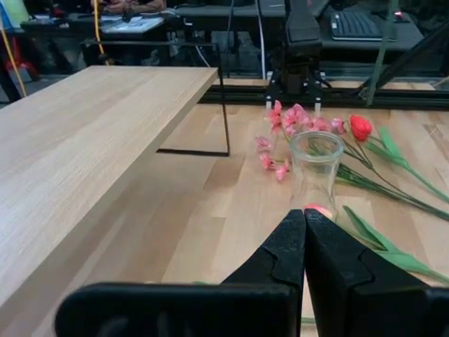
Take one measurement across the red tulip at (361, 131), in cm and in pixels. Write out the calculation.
Actual span ~ 4.3 cm
Edges: (361, 117), (361, 140)
Apparent span = 140 - 117 = 23 px
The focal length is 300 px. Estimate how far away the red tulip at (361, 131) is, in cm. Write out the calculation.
Distance from the camera = focal length * actual span / apparent span = 300 * 4.3 / 23 = 56.1 cm
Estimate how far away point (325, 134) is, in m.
0.27
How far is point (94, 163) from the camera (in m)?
0.23
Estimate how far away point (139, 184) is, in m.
0.45
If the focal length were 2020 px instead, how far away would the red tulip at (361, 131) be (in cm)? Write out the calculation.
Distance from the camera = focal length * actual span / apparent span = 2020 * 4.3 / 23 = 377.7 cm
